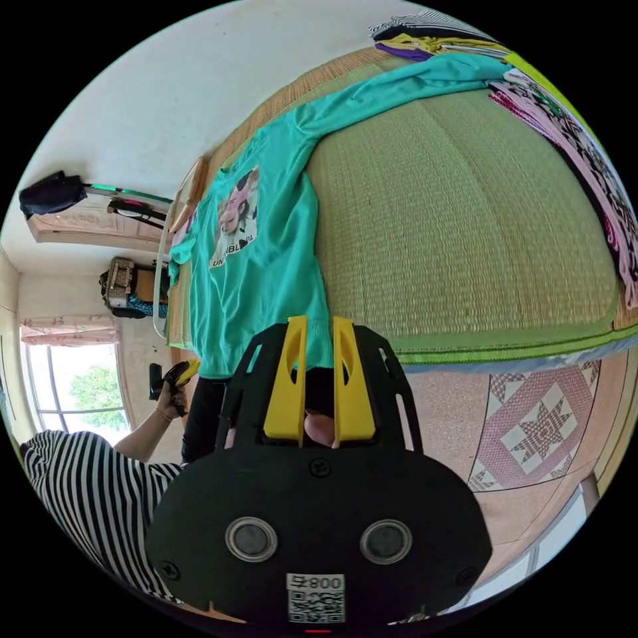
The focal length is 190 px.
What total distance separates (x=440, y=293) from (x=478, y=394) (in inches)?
29.97

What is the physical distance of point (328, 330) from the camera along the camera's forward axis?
26.2 cm

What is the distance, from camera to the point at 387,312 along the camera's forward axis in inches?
8.99

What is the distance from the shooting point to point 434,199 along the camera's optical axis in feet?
0.61

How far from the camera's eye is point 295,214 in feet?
0.99

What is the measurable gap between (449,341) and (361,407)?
0.17 metres

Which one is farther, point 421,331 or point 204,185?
point 204,185

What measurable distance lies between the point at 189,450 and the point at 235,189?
816 millimetres

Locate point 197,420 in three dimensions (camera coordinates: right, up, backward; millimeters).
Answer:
(-358, -271, -423)

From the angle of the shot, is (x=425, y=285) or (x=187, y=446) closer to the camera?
(x=425, y=285)

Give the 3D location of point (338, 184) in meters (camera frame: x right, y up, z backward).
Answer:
(0.028, 0.243, -0.270)

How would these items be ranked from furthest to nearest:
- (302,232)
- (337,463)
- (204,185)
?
(204,185) → (302,232) → (337,463)

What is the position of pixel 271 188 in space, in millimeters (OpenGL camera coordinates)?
(-122, 328, -370)

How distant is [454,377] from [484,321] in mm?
699

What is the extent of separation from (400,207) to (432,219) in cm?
4.9

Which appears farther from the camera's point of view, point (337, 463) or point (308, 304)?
point (308, 304)

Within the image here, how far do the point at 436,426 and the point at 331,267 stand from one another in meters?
0.89

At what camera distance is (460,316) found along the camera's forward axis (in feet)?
0.58

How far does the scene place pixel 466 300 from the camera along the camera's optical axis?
174 mm

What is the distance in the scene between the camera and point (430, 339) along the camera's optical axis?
19.8 cm

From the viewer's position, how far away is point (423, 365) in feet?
0.69

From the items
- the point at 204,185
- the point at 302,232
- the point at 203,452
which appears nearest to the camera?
the point at 302,232

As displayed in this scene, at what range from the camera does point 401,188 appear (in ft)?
0.69
